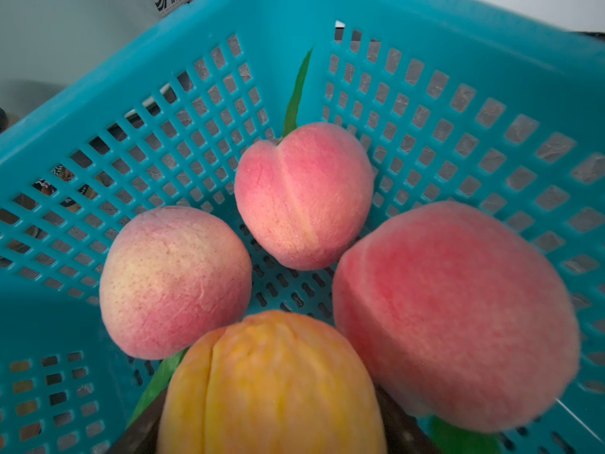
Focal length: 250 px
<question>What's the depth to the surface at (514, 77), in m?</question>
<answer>0.09 metres</answer>
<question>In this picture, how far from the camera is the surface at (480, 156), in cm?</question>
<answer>11 centimetres</answer>
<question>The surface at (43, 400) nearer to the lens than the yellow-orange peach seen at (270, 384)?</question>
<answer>no</answer>
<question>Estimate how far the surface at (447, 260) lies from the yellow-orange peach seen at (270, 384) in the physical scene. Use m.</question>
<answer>0.07 metres</answer>
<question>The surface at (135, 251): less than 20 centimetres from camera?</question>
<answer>yes</answer>
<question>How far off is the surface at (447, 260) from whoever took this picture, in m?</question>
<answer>0.09 metres</answer>
